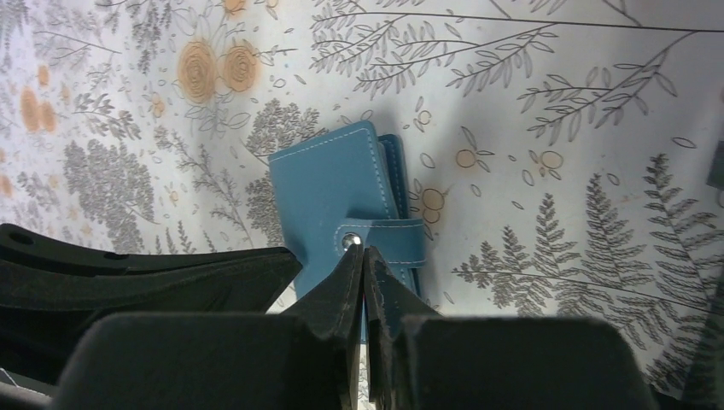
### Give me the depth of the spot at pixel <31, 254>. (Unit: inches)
5.5in

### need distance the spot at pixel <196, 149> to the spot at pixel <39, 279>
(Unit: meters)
0.139m

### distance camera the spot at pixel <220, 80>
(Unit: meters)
0.230m

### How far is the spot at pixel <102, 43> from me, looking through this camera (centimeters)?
29.2cm

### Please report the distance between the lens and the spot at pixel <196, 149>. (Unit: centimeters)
25.3cm

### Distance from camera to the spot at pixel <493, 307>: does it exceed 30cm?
no

